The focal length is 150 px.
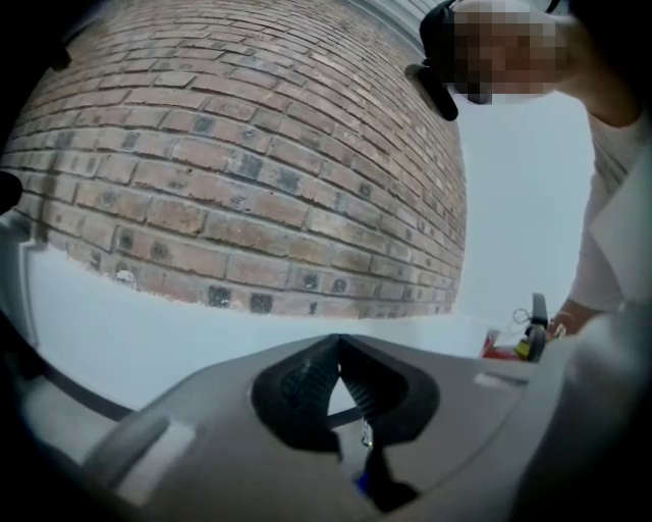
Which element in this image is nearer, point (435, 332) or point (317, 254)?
point (317, 254)

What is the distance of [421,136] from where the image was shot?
458 mm

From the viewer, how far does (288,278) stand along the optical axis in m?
0.278

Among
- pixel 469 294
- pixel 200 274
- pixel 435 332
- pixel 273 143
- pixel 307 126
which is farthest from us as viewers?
pixel 469 294

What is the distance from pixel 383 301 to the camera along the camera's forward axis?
1.316ft

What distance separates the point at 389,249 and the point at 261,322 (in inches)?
13.68

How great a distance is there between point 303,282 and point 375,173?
319 mm

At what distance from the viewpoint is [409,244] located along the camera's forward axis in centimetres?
43.5

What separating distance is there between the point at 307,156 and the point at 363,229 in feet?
0.654

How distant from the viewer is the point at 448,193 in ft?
1.860

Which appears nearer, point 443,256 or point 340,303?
point 340,303

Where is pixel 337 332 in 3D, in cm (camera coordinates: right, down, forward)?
(1.4, 16.7, 32.9)

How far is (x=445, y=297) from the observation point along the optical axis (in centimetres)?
60.6

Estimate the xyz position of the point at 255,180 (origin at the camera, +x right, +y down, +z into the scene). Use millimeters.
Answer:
(-133, -136, 235)

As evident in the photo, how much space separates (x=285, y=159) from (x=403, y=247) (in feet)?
1.232

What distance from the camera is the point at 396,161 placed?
0.391m

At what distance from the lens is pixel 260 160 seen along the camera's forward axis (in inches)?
9.20
